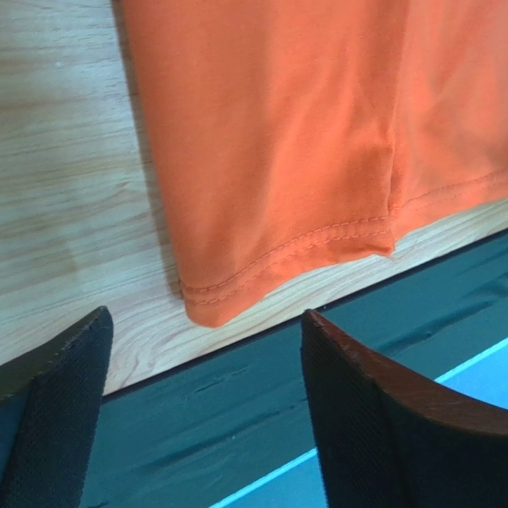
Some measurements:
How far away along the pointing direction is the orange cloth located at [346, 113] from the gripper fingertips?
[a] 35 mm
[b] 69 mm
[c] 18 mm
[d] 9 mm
[b] 69 mm
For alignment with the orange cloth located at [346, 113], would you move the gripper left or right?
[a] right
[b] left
[a] right
